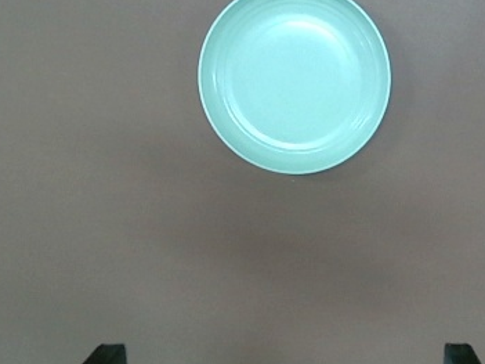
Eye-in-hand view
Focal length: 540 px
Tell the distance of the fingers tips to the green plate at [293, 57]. 43.1 cm
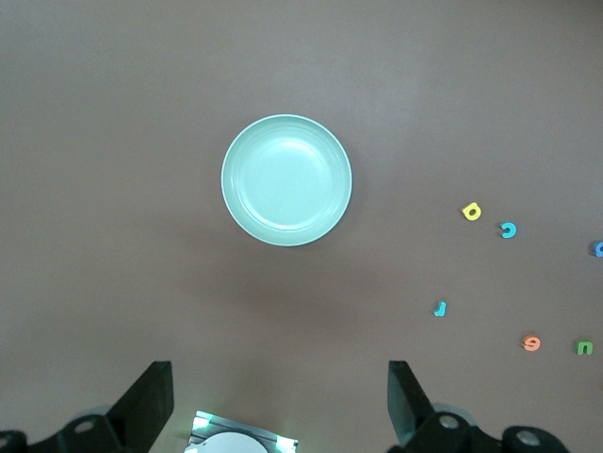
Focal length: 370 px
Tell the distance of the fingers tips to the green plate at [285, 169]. 43.2 cm
